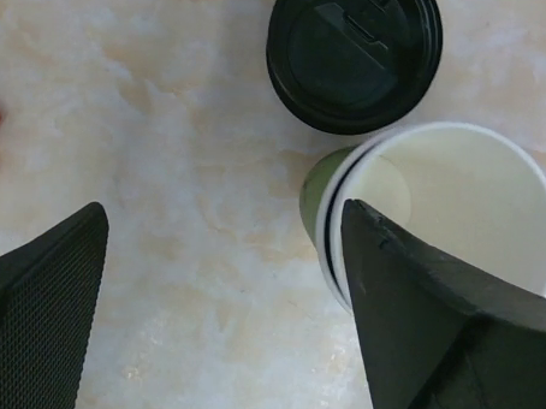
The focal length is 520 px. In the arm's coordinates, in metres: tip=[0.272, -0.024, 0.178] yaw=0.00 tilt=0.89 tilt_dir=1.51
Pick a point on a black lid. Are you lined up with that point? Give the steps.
Black lid: pixel (355, 28)
Spot straight below the gripper: (203, 183)
Error right in the picture ~ 0.079 m
Error up in the picture ~ 0.085 m
Picture right, in the arm's axes = (cos(yaw), sin(yaw)) = (cos(0.00), sin(0.00)) = (1.000, 0.000)
Picture up, in the arm's axes = (-sin(yaw), cos(yaw)) = (0.000, 1.000)
Move = error right * picture right + error up * picture up = 0.079 * (1.000, 0.000) + 0.085 * (0.000, 1.000) = (0.079, 0.085) m
Goal = tip + move = (0.272, -0.024) + (0.079, 0.085) = (0.351, 0.061) m
Length of the move = sqrt(0.079**2 + 0.085**2) = 0.116 m
Lined up (within 0.02 m)? 0.116 >= 0.02, so no
